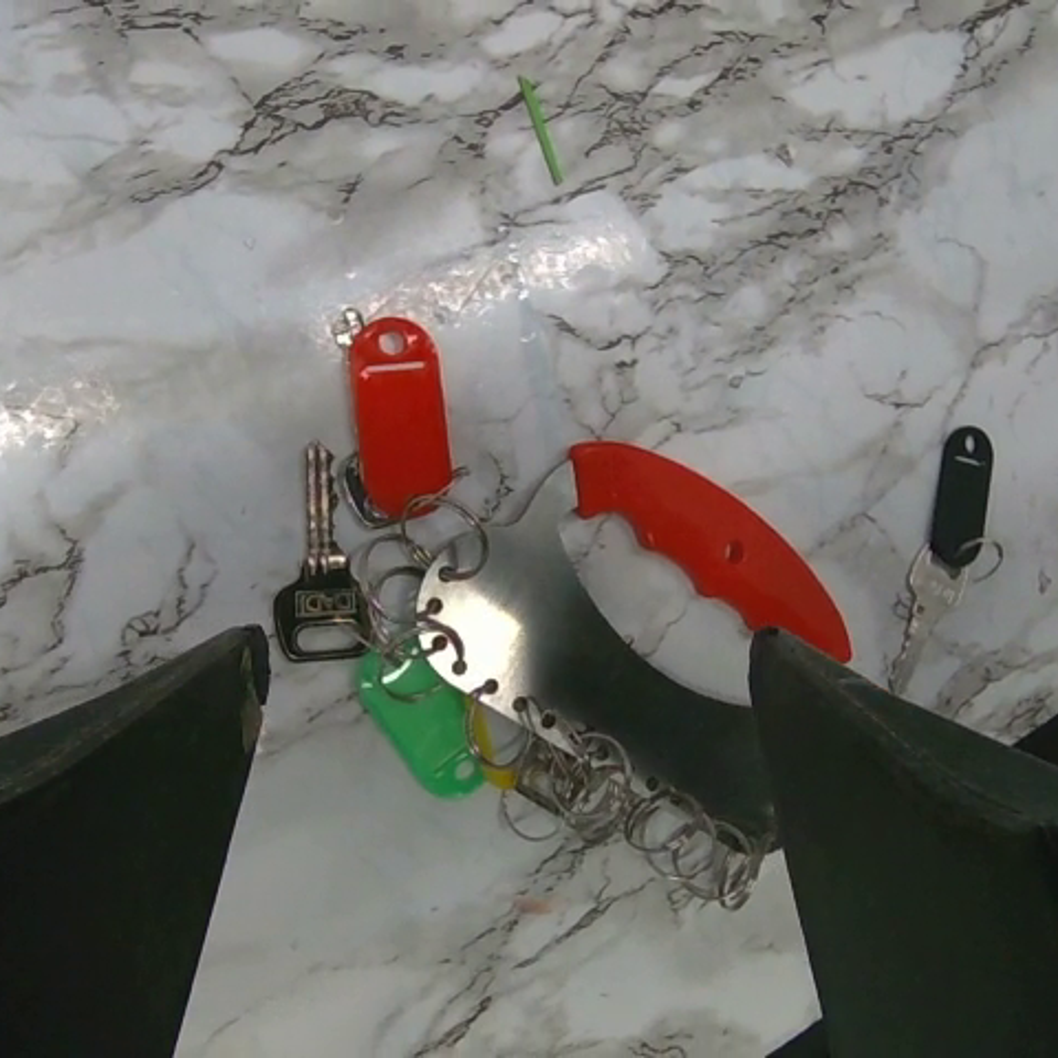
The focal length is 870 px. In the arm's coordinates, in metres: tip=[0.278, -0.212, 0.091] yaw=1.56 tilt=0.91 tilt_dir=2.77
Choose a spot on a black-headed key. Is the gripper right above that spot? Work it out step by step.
Black-headed key: at (318, 578)
Spot straight below the gripper: (393, 602)
Offset right in the picture ≈ -0.019 m
Offset up in the picture ≈ 0.007 m
Picture right, in the arm's axes = (cos(yaw), sin(yaw)) = (cos(1.56), sin(1.56)) = (0.011, 1.000)
Picture up, in the arm's axes = (-sin(yaw), cos(yaw)) = (-1.000, 0.011)
Move = offset right · picture right + offset up · picture up = -0.019 · (0.011, 1.000) + 0.007 · (-1.000, 0.011) = (-0.007, -0.019) m
Goal = tip + move = (0.278, -0.212) + (-0.007, -0.019) = (0.271, -0.231) m
Distance to move = √((-0.007)² + (-0.019)²) = 0.02025 m
Lined up (within 0.02 m)? 0.02025 ≥ 0.02, so no
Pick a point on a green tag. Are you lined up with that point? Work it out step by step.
Green tag: at (415, 721)
Spot straight below the gripper: (393, 602)
Offset right in the picture ≈ 0.004 m
Offset up in the picture ≈ -0.031 m
Picture right, in the arm's axes = (cos(yaw), sin(yaw)) = (cos(1.56), sin(1.56)) = (0.011, 1.000)
Picture up, in the arm's axes = (-sin(yaw), cos(yaw)) = (-1.000, 0.011)
Move = offset right · picture right + offset up · picture up = 0.004 · (0.011, 1.000) + (-0.031) · (-1.000, 0.011) = (0.031, 0.004) m
Goal = tip + move = (0.278, -0.212) + (0.031, 0.004) = (0.309, -0.208) m
Distance to move = √(0.031² + 0.004²) = 0.031 m
Lined up (within 0.02 m)? 0.031 ≥ 0.02, so no
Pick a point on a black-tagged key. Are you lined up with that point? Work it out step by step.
Black-tagged key: at (957, 497)
Spot straight below the gripper: (393, 602)
Offset right in the picture ≈ 0.193 m
Offset up in the picture ≈ 0.026 m
Picture right, in the arm's axes = (cos(yaw), sin(yaw)) = (cos(1.56), sin(1.56)) = (0.011, 1.000)
Picture up, in the arm's axes = (-sin(yaw), cos(yaw)) = (-1.000, 0.011)
Move = offset right · picture right + offset up · picture up = 0.193 · (0.011, 1.000) + 0.026 · (-1.000, 0.011) = (-0.024, 0.193) m
Goal = tip + move = (0.278, -0.212) + (-0.024, 0.193) = (0.254, -0.019) m
Distance to move = √((-0.024)² + 0.193²) = 0.194 m
Lined up (within 0.02 m)? 0.194 ≥ 0.02, so no
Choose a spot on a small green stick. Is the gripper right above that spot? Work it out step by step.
Small green stick: at (541, 128)
Spot straight below the gripper: (393, 602)
Offset right in the picture ≈ 0.039 m
Offset up in the picture ≈ 0.122 m
Picture right, in the arm's axes = (cos(yaw), sin(yaw)) = (cos(1.56), sin(1.56)) = (0.011, 1.000)
Picture up, in the arm's axes = (-sin(yaw), cos(yaw)) = (-1.000, 0.011)
Move = offset right · picture right + offset up · picture up = 0.039 · (0.011, 1.000) + 0.122 · (-1.000, 0.011) = (-0.122, 0.040) m
Goal = tip + move = (0.278, -0.212) + (-0.122, 0.040) = (0.156, -0.172) m
Distance to move = √((-0.122)² + 0.040²) = 0.128 m
Lined up (within 0.02 m)? 0.128 ≥ 0.02, so no
